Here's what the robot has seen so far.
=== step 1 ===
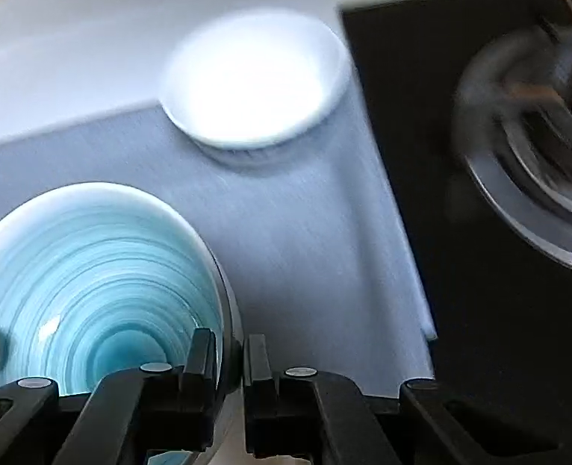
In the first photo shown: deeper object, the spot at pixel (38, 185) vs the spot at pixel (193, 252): the spot at pixel (38, 185)
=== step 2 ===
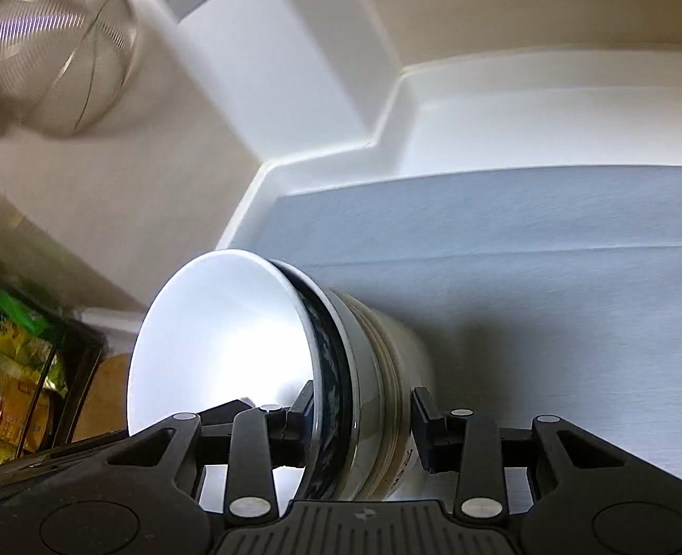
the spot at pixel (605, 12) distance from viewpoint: 27.8 centimetres
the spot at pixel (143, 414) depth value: 16.0 centimetres
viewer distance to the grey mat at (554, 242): 27.9 centimetres
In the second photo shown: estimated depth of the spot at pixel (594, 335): 22.8 centimetres
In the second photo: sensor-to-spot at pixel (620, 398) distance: 19.7 centimetres
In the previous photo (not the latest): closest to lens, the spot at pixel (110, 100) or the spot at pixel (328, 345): the spot at pixel (328, 345)
